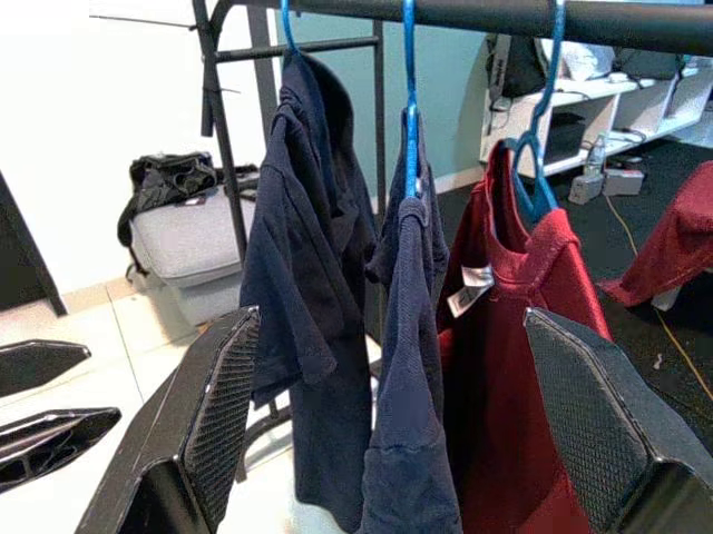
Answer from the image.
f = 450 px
What distance separates the spot at (306, 461) from the camera? A rough figure will do. Answer in a sentence.
The spot at (306, 461) is at a depth of 68 cm.
For my depth test, please say which of the spot at (225, 402) and the spot at (293, 48) is the farther object. Answer in a sentence.
Between the spot at (225, 402) and the spot at (293, 48), the object deeper in the scene is the spot at (293, 48).
how far away is the spot at (375, 473) from the camera in this shot
A rough figure will do. Answer in a sentence.
The estimated depth of the spot at (375, 473) from the camera is 26 cm.
